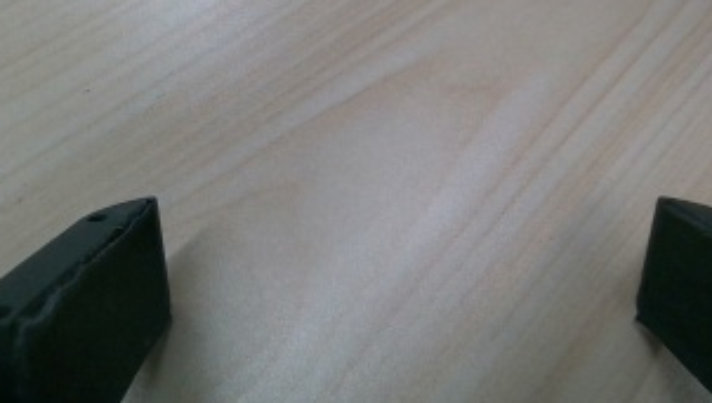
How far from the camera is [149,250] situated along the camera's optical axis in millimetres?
82

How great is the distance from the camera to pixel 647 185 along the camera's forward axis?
0.114m

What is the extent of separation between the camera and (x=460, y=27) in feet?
0.439

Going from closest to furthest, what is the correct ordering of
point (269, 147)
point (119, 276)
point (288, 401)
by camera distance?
point (119, 276)
point (288, 401)
point (269, 147)

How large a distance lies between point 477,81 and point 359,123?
32 mm

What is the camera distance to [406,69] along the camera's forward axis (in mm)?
128

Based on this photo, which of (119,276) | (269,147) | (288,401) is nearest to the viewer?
(119,276)

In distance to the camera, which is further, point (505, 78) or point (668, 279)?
point (505, 78)

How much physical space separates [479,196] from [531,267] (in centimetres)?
1.8

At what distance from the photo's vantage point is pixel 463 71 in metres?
0.128

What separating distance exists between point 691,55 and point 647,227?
0.053 m

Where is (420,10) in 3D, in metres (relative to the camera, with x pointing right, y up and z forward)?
(0.017, 0.051, 0.136)

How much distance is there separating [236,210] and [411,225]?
1.48 inches

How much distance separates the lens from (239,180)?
4.48 inches

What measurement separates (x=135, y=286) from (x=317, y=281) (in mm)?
37

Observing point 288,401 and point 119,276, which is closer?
point 119,276

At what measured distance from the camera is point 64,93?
123mm

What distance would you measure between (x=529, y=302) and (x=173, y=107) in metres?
0.092

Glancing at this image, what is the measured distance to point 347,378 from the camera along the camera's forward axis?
0.316 ft

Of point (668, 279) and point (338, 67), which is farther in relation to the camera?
point (338, 67)

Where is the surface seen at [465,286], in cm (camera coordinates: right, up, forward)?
(2.2, -1.7, 10.4)

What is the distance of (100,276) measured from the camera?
0.225 ft

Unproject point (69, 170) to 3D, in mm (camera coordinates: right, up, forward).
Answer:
(-65, 7, 114)
